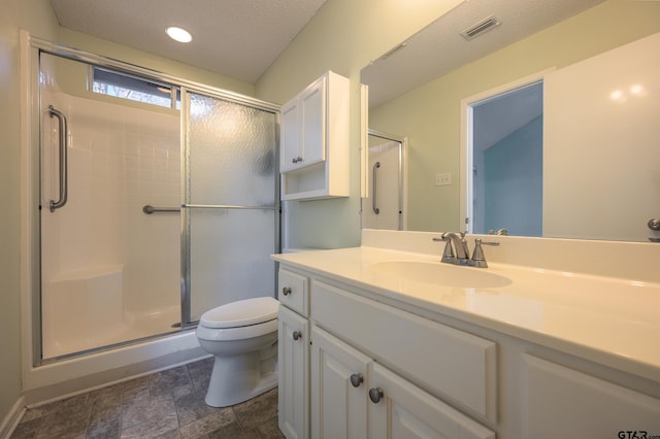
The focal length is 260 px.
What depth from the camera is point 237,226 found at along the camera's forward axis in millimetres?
2090

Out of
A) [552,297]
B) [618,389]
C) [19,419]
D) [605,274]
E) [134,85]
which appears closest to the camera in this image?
[618,389]

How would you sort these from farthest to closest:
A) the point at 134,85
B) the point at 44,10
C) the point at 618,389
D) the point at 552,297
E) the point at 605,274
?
the point at 134,85
the point at 44,10
the point at 605,274
the point at 552,297
the point at 618,389

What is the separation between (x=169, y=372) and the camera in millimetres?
1642

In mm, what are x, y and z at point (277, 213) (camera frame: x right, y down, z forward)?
(-446, -49, 2207)

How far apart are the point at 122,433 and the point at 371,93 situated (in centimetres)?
203

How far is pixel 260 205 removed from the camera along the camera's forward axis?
2.13m

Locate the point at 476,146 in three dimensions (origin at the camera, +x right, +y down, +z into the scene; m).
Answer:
(0.58, -0.29, 1.01)

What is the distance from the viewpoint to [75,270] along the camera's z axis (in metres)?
1.97

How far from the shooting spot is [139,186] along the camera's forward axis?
2244 millimetres

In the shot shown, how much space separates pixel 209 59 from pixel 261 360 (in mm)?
2505

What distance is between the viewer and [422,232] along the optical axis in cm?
115

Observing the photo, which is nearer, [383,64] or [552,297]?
[552,297]

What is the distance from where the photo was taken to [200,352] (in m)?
1.82

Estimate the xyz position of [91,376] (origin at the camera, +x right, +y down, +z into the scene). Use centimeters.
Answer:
(-135, 89, 146)

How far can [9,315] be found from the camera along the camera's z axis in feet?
3.96

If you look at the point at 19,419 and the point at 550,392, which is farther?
the point at 19,419

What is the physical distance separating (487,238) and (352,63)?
120 centimetres

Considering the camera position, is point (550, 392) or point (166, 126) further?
point (166, 126)

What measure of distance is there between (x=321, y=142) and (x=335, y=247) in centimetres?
65

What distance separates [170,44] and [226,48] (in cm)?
44

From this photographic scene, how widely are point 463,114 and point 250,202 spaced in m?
1.61

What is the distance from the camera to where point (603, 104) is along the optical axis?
724 mm
